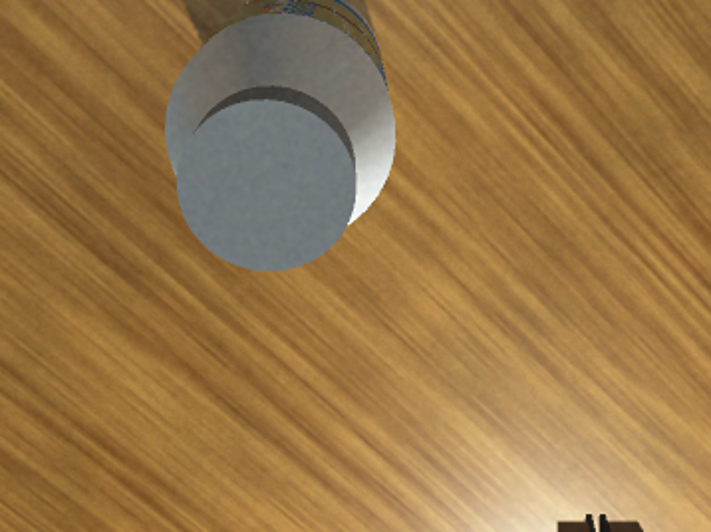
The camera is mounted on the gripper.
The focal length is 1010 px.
how far apart the surface at [128, 6] and the bottle at [279, 137]
Measure in cm. Tell me briefly. Straight-line distance, the surface at [128, 6] to the bottle at [279, 137]: 13.8 cm.
What's the spatial distance between the surface at [519, 479] and the surface at [567, 70], in cm? Tell me briefly. From the surface at [519, 479] to the surface at [567, 70] it is 13.8 cm.
Would you say the bottle at [279, 137] is behind the surface at [475, 227], depth-wise, from the camera's view? (Y/N) N
Guess how far the surface at [519, 479] is from the lens. Measure in cm. Tell me briefly. The surface at [519, 479] sits 34.1 cm from the camera.
